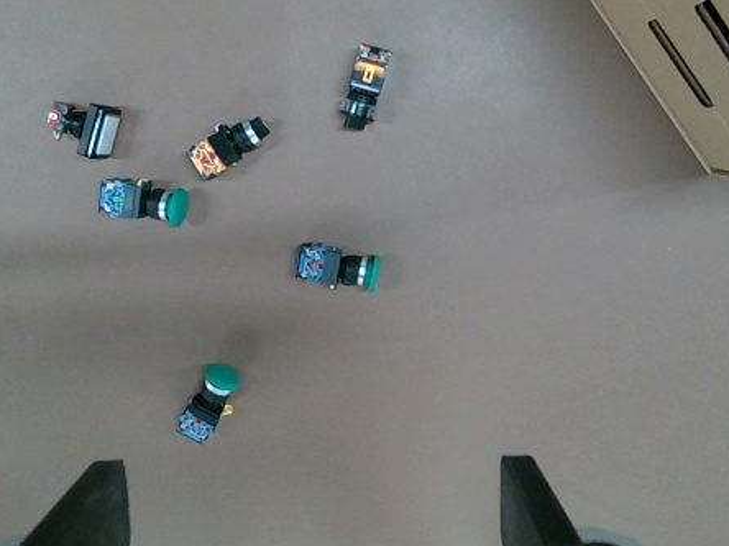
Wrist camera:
please estimate depth for the spot at pixel column 626, row 463
Answer in centimeters. Tell me briefly. Depth: 68.6 cm.
Depth of the spot at pixel column 651, row 384 from the viewer? Answer in centimeters. Tell me briefly. Maybe 66.6 cm.
What's the camera depth reading for the spot at pixel column 238, row 243? Answer in centimeters. Tell me briefly. Depth: 63.4 cm.
What distance is the spot at pixel column 123, row 538 from the camera at? Answer in centimeters. Tell me briefly. 15.1 cm.
Can you measure the spot at pixel column 452, row 479 to the spot at pixel column 238, row 243? Answer in centimeters. Tell me briefly. Roughly 33.8 cm.
If I'm looking through this camera, how far away is the spot at pixel column 586, row 235? Answer in centimeters. Tell me briefly. Estimated at 63.1 cm.
What depth does the camera see the spot at pixel column 452, row 479 at? Answer in centimeters. Tell me briefly. The camera is 69.3 cm from the spot at pixel column 452, row 479.
What distance is the spot at pixel column 194, row 169 from the camera at? Answer in centimeters. Tell me briefly. 61.7 cm from the camera.
